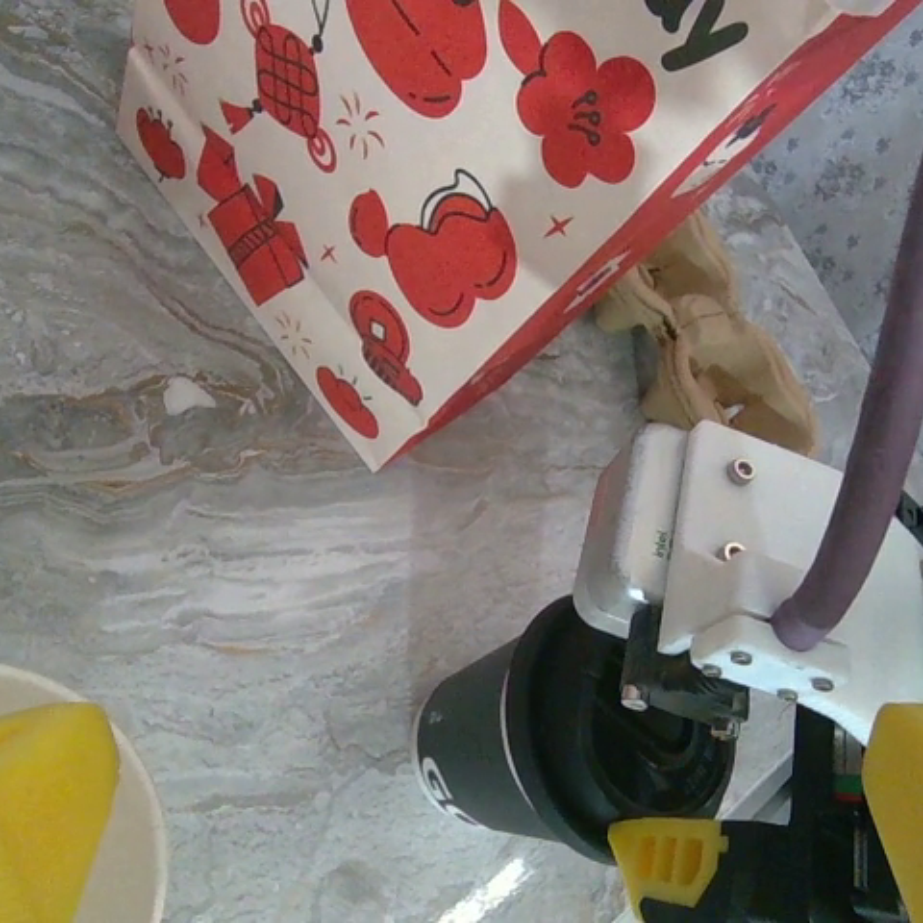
Q1. how far left or right do the fingers have to go to be in line with the red-and-white bag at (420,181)
[A] right by 0.9 inches
[B] left by 0.9 inches
A1. [B]

Q2. Forward gap along the tool axis between gripper tips and the red-and-white bag?
[A] 3.7 inches
[B] 1.7 inches
[C] 7.8 inches
A2. [C]

